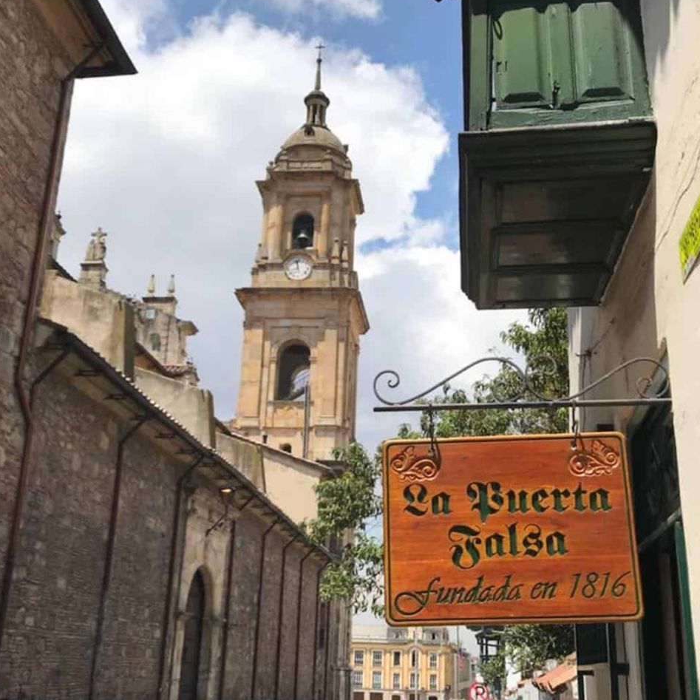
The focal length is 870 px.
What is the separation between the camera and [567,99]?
4606 millimetres

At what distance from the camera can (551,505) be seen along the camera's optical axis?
4020mm

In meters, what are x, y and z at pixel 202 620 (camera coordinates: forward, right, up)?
(20.24, -3.41, -6.25)

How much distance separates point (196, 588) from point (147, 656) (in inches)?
152

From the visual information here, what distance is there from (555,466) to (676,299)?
95 centimetres

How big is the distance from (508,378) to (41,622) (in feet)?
27.3

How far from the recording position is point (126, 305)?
17911 millimetres

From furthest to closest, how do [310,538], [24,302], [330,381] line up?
[330,381] > [310,538] > [24,302]

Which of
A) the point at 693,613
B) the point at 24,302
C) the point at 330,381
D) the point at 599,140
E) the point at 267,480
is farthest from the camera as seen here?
the point at 330,381

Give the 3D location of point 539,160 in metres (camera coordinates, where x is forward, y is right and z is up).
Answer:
(4.48, 0.97, 0.97)

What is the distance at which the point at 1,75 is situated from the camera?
35.3 feet

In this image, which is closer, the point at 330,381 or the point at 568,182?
the point at 568,182

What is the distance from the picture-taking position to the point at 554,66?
4738 mm

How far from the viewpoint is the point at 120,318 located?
57.8 feet

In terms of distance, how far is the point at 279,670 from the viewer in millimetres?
27313

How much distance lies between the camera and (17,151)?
1111 cm

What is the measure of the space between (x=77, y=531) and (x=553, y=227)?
10.1 m

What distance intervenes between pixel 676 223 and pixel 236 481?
56.0 ft

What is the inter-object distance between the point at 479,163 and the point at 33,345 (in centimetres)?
825

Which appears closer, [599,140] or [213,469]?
[599,140]

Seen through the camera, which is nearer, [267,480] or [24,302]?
[24,302]

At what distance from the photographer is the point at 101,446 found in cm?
1396

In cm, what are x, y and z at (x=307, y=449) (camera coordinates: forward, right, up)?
(4319, -207, -493)
